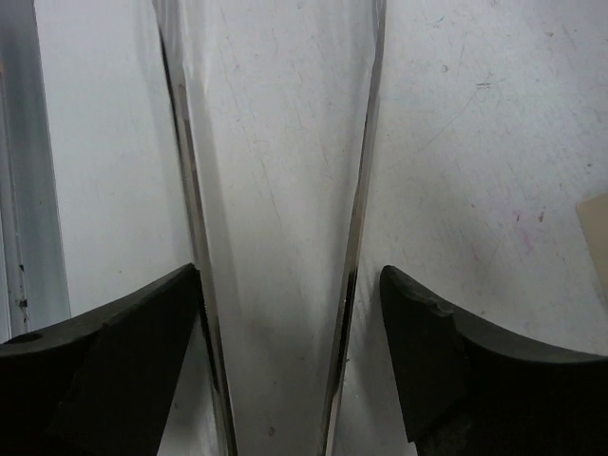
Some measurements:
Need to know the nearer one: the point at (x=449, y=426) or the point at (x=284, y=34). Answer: The point at (x=449, y=426).
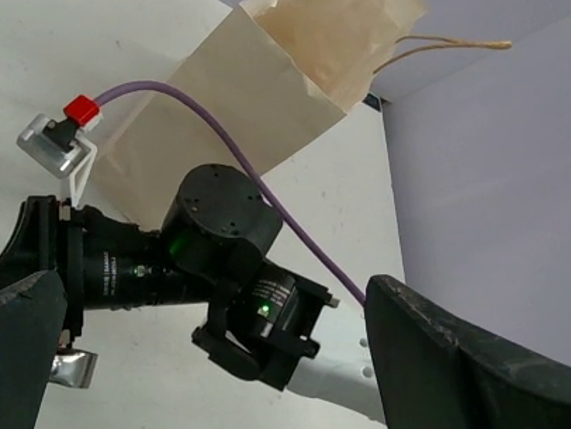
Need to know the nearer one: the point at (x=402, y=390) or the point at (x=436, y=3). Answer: The point at (x=402, y=390).
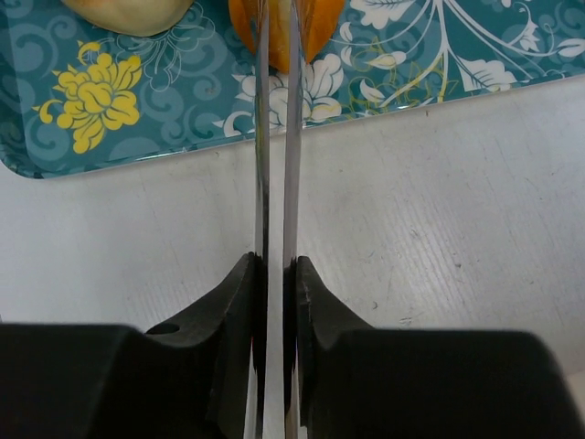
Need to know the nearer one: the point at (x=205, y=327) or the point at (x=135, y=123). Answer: The point at (x=205, y=327).
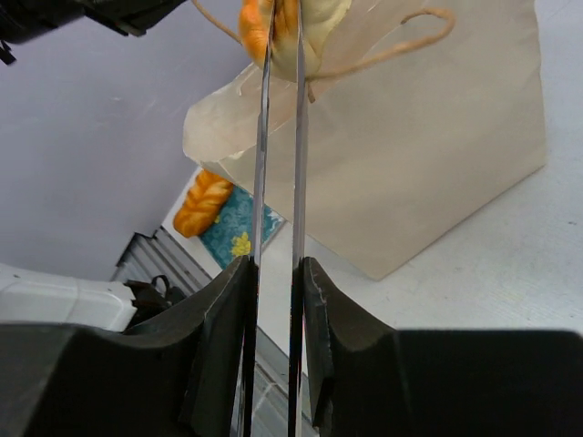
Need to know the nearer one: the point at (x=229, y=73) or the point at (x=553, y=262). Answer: The point at (x=553, y=262).
